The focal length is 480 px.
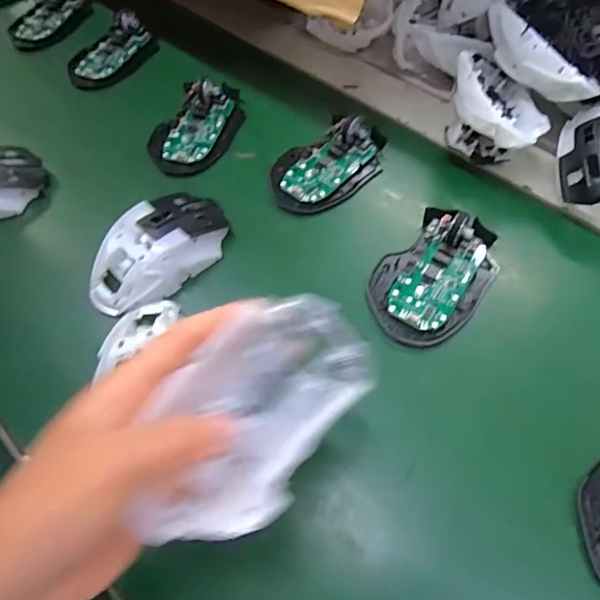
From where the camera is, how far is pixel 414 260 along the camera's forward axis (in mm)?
348

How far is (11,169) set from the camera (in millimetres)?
403

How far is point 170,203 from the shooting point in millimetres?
362

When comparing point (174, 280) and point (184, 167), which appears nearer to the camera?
point (174, 280)

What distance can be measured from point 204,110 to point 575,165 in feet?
1.055

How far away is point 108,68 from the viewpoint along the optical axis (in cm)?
48.3

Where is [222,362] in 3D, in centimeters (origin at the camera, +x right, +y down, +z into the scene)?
(-3.4, 2.8, 21.6)

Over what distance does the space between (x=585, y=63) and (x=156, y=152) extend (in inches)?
13.94

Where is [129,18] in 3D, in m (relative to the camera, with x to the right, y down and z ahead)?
(-0.185, -0.305, 0.503)

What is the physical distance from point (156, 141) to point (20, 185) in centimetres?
12.0

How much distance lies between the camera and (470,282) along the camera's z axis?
34.3 cm

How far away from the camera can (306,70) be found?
19.00 inches

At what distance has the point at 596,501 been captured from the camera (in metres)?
0.271

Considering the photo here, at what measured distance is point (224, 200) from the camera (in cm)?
38.3

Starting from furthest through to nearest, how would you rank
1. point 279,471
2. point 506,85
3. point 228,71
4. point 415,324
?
1. point 228,71
2. point 506,85
3. point 415,324
4. point 279,471

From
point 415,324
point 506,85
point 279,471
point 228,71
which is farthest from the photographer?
point 228,71

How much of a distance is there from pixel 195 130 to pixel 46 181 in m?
0.138

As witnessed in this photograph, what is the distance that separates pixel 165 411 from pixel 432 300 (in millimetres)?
204

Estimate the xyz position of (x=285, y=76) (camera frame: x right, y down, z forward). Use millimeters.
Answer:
(-15, -236, 489)

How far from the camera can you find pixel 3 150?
1.325 ft

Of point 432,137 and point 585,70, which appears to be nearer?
point 585,70

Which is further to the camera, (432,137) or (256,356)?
(432,137)

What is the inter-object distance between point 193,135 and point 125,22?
19.3cm
